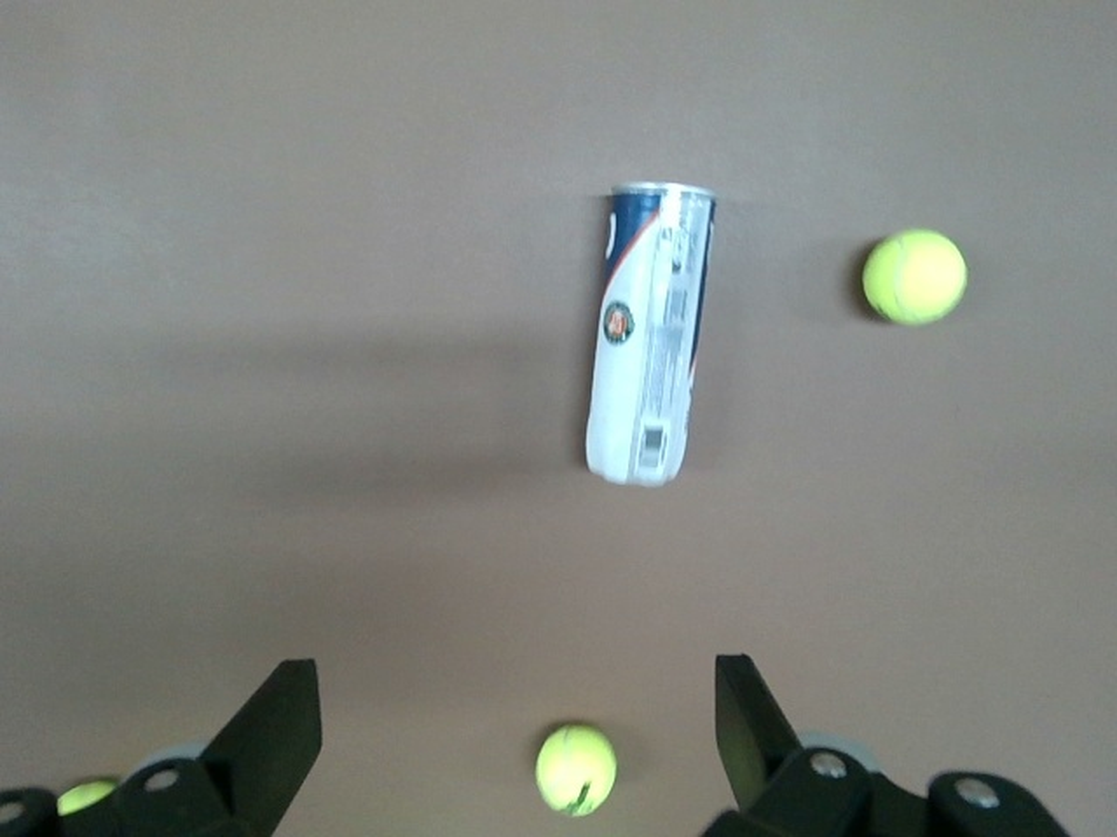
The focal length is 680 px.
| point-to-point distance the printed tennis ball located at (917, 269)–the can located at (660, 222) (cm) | 18.4 |
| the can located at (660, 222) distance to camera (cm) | 44.5 |
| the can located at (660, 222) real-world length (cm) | 20.7 |
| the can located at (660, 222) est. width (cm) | 6.9 |
